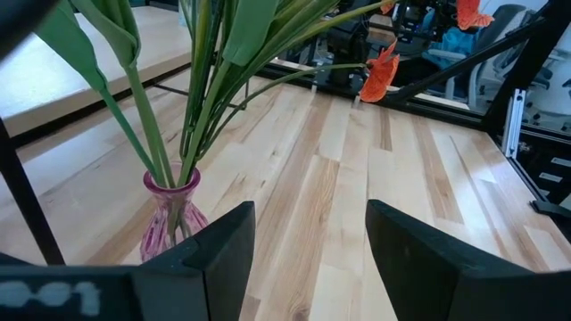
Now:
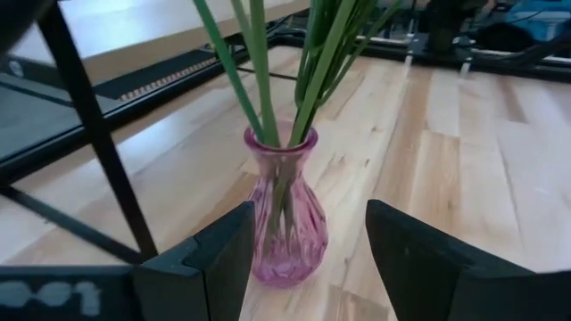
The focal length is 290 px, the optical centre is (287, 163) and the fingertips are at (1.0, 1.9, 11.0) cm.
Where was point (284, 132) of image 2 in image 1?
[176, 174]
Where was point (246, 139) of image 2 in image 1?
[144, 181]
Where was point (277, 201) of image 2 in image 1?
[171, 224]
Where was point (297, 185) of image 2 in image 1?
[189, 211]
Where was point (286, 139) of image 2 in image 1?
[176, 180]
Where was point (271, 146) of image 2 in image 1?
[163, 187]
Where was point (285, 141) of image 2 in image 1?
[176, 181]
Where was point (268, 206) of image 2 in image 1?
[165, 228]
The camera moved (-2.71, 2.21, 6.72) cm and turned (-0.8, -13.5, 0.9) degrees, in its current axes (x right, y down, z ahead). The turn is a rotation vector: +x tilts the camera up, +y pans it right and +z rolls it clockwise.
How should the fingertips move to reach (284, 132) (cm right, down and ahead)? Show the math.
In image 1: (176, 174)
Lens distortion: small
Without the rotation = (176, 174) rotated by (0.8, 13.5, -0.9) degrees = (249, 171)
Disparity in y = 171 - 132 = 39 px
Pixels from centre = 171 - 163 = 8 px
Depth = (focal length * move down - pixels from centre * move ahead) / disparity = (290 * 2.21 - 8 * 6.72) / 39 = (640.9 - 53.76) / 39 = 587.14 / 39 = 15.1 cm
Right of the camera = (x - centre x) * depth / focal length = (284 - 287) * 15.1 / 290 = -0.2 cm
Down from the camera = (y - centre y) * depth / focal length = (132 - 163) * 15.1 / 290 = -1.6 cm
Offset = (right, down, depth) - fingertips = (-0.2, -1.6, 15.1) - (1.0, 1.9, 11.0) = (-1.2, -3.5, 4.1) cm
Between the fingers? no
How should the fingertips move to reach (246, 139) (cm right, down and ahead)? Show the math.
In image 1: (144, 181)
Lens distortion: small
Without the rotation = (144, 181) rotated by (0.8, 13.5, -0.9) degrees = (222, 177)
Disparity in y = 177 - 139 = 38 px
Pixels from centre = 177 - 163 = 14 px
Depth = (focal length * move down - pixels from centre * move ahead) / disparity = (290 * 2.21 - 14 * 6.72) / 38 = (640.9 - 94.08) / 38 = 546.82 / 38 = 14.4 cm
Right of the camera = (x - centre x) * depth / focal length = (246 - 287) * 14.4 / 290 = -2.0 cm
Down from the camera = (y - centre y) * depth / focal length = (139 - 163) * 14.4 / 290 = -1.2 cm
Offset = (right, down, depth) - fingertips = (-2.0, -1.2, 14.4) - (1.0, 1.9, 11.0) = (-3.0, -3.1, 3.4) cm
Between the fingers? no
